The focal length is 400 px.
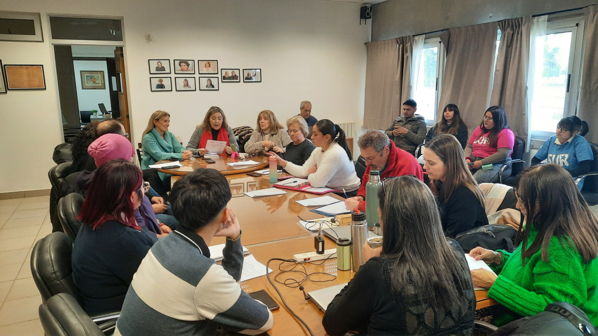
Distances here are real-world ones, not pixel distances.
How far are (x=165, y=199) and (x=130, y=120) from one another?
2203 millimetres

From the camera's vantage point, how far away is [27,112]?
579cm

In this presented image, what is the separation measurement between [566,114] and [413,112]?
82.9 inches

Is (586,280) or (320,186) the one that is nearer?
(586,280)

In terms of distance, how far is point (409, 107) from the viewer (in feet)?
20.4

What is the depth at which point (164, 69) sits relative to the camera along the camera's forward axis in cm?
635

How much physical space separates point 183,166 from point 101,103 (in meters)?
7.66

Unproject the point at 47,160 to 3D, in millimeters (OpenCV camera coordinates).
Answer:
(-3748, -117, 5984)

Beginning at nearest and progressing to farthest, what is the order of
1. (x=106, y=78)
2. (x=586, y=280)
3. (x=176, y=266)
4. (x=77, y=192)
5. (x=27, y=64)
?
(x=176, y=266), (x=586, y=280), (x=77, y=192), (x=27, y=64), (x=106, y=78)

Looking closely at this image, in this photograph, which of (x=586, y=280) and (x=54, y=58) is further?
(x=54, y=58)

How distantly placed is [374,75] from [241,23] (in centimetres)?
263

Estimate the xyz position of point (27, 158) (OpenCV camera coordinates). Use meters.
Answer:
(-3.98, -0.14, 5.89)

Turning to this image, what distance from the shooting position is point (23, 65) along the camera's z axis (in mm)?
5625

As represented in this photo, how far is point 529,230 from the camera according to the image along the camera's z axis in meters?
1.60

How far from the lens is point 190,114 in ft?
21.8

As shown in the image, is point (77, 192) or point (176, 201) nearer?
point (176, 201)

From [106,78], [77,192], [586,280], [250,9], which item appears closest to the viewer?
[586,280]

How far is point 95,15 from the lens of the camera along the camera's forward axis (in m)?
5.86

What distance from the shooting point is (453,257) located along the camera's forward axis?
1.27m

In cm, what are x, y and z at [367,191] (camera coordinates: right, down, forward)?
(37, 12, 217)

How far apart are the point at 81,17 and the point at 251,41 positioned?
2570 mm

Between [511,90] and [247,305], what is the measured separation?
494 cm

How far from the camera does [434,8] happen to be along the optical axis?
20.4ft
